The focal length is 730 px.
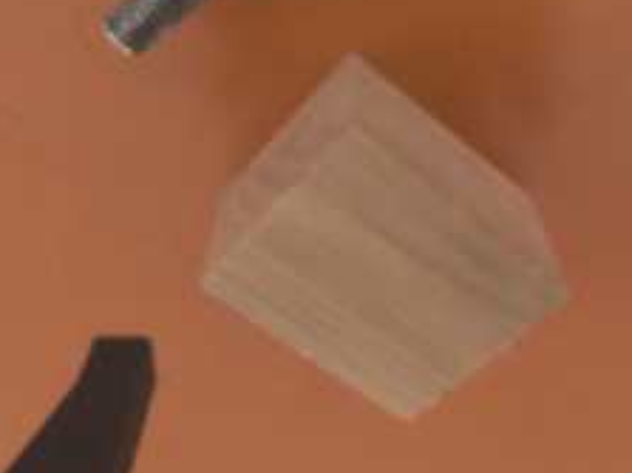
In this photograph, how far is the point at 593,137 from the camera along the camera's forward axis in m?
0.124

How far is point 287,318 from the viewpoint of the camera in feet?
0.364

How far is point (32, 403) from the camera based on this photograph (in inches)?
6.52

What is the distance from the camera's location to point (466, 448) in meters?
0.168

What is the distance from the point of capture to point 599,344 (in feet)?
0.491
